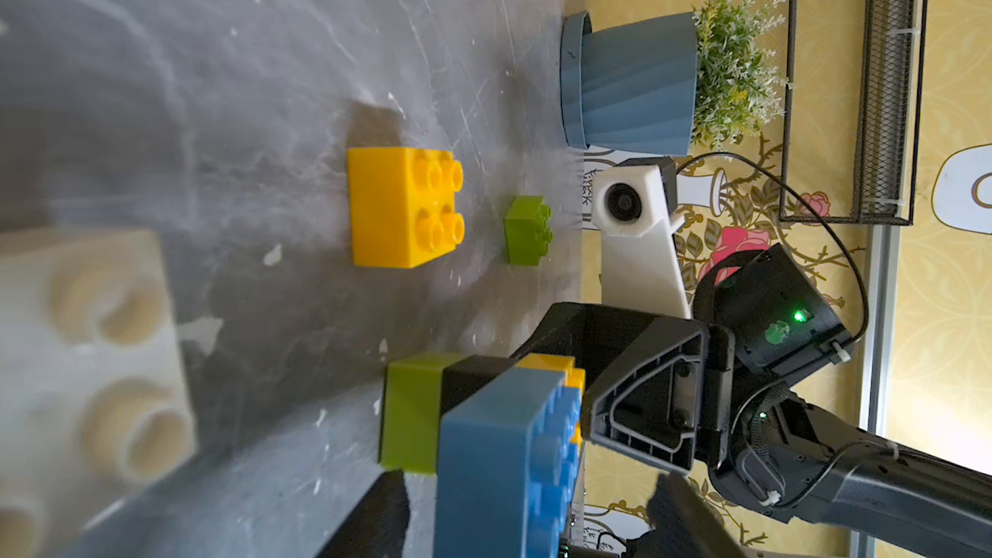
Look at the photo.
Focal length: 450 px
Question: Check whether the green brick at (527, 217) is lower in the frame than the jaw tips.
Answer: No.

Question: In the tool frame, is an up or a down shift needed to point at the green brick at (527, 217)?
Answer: Down.

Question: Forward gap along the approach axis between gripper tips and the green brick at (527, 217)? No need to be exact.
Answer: 19 centimeters.

